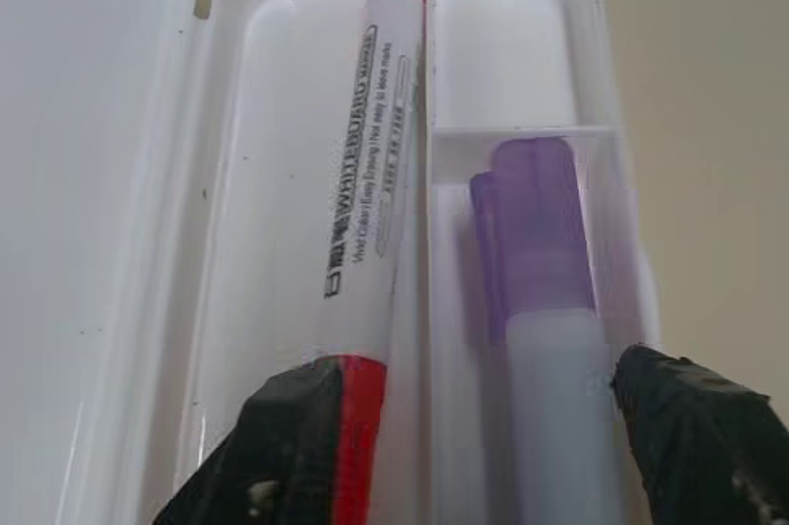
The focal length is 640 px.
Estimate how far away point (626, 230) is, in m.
0.131
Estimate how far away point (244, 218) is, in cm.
14.8
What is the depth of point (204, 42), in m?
0.158
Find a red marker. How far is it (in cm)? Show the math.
Pixel: (372, 189)
Edge pixels: (330, 251), (396, 259)
Apparent size = sqrt((396 - 330)^2 + (259 - 251)^2) = 66 px
Real size: about 1.3 cm
Distance = focal length * real size / apparent size = 640 * 1.3 / 66 = 12.6 cm
